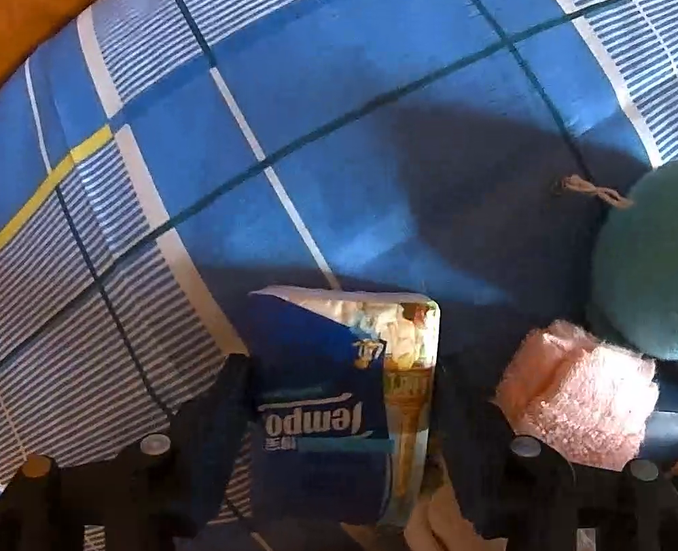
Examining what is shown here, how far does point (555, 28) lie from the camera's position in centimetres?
11.8

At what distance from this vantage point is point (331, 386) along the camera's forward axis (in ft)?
0.330

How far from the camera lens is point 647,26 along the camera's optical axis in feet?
0.376

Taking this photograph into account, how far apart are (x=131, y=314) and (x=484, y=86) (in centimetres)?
14.4

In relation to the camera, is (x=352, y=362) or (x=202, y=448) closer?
(x=202, y=448)

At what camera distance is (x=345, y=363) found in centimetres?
10.1

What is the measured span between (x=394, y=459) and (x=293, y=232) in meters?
0.073

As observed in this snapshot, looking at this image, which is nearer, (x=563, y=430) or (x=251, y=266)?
(x=563, y=430)

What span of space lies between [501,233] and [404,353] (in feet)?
0.178

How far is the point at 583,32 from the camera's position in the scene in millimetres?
117

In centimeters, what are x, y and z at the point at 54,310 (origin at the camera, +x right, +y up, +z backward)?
(-11.2, -1.5, -13.7)

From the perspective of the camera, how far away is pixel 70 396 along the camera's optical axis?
0.457 ft

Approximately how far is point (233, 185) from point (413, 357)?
7.6 cm

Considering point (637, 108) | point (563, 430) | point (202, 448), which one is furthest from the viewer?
point (637, 108)

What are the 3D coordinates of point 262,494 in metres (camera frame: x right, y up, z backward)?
(-0.021, -0.060, -0.102)

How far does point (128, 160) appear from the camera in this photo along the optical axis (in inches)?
5.09

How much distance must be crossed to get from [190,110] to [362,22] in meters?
0.066

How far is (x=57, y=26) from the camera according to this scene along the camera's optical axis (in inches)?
5.54

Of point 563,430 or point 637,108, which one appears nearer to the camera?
point 563,430

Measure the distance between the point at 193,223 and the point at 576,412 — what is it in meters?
0.128

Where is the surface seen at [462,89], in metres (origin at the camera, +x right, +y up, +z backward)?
(0.040, 0.060, -0.123)

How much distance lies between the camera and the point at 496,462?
0.229 feet

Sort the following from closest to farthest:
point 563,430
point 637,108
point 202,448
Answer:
point 202,448, point 563,430, point 637,108
